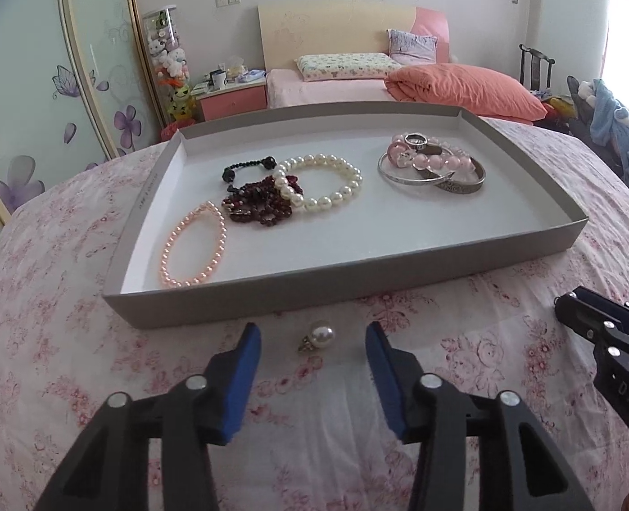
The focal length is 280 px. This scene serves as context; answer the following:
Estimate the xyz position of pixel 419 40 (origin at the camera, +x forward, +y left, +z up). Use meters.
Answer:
(1.489, -0.779, 1.608)

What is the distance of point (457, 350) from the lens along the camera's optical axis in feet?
0.392

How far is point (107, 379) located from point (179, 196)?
0.511ft

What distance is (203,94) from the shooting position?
4.840 ft

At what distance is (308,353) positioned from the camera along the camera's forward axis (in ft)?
0.412

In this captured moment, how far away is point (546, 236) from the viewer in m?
0.128

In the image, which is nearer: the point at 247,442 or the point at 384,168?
the point at 247,442

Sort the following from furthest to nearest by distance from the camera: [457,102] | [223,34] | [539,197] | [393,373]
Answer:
[223,34] → [457,102] → [539,197] → [393,373]

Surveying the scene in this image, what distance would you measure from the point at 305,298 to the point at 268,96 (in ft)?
5.747

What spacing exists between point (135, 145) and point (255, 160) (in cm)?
167.5

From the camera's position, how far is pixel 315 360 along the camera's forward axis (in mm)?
123

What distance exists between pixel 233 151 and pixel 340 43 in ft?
6.425

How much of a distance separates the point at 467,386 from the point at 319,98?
53.66 inches

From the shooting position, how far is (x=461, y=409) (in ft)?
0.200

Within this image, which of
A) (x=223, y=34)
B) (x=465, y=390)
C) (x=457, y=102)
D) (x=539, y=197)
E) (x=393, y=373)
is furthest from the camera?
(x=223, y=34)

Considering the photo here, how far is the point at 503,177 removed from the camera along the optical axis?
21.5cm

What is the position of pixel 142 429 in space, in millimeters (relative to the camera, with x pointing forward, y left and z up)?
(58, 51, -51)

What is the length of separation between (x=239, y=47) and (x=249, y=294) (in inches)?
83.72

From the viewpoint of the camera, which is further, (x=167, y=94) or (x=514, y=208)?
(x=167, y=94)

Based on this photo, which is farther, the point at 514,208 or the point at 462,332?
the point at 514,208

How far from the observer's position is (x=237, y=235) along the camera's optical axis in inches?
6.98

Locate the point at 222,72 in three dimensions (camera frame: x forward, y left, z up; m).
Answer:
(1.520, 0.627, 1.262)

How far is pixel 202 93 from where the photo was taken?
1.482 metres
